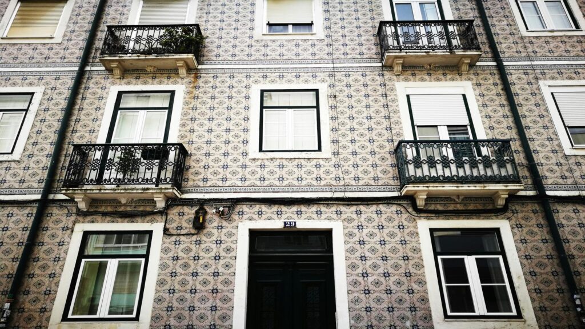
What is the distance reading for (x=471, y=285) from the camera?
5590mm

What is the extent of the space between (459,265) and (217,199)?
4446 millimetres

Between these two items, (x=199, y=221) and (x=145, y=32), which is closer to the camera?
(x=199, y=221)

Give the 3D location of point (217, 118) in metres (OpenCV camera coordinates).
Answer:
(-1.56, -0.96, 6.97)

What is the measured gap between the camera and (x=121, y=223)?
19.8ft

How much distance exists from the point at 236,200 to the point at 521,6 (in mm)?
8198

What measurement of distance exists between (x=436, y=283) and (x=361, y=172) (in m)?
2.28

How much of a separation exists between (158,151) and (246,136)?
1.71m

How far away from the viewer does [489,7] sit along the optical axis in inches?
318

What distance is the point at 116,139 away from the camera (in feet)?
22.5

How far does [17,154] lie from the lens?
655 cm

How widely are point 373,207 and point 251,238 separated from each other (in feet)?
7.66

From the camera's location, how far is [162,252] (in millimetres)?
5855

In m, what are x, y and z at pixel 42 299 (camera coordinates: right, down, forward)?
(-4.17, 2.25, 5.55)

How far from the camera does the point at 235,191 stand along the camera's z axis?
6305 mm

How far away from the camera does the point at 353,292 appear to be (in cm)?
557

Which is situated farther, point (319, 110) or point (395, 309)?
point (319, 110)

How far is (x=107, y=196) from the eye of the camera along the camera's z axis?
237 inches

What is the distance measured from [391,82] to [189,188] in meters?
4.76

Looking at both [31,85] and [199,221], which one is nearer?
[199,221]

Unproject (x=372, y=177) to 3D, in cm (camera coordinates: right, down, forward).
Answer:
(152, 26, 636)
